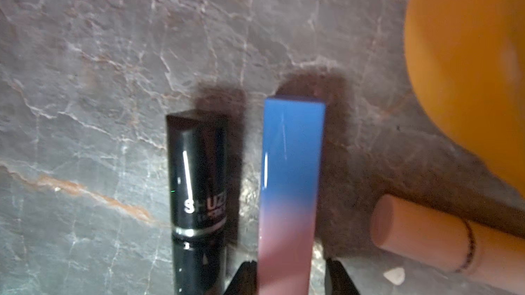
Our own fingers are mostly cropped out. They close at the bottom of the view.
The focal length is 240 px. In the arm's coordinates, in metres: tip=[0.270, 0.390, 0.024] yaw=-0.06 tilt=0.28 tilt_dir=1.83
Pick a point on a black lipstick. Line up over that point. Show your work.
Black lipstick: at (191, 268)
Where the gripper would land: (289, 276)
Gap right in the picture ≈ -0.036 m
Gap up in the picture ≈ 0.009 m
Picture right, in the arm's axes = (cos(yaw), sin(yaw)) = (cos(-0.06), sin(-0.06)) = (0.998, -0.060)
Picture up, in the arm's axes = (-sin(yaw), cos(yaw)) = (0.060, 0.998)
Move = gap right × picture right + gap up × picture up = -0.036 × (0.998, -0.060) + 0.009 × (0.060, 0.998) = (-0.035, 0.011) m
New position = tip + move = (0.270, 0.390) + (-0.035, 0.011) = (0.235, 0.401) m
Distance to move = √((-0.035)² + 0.011²) = 0.037 m
Lined up already (within 0.02 m)? 0.037 ≥ 0.02, so no
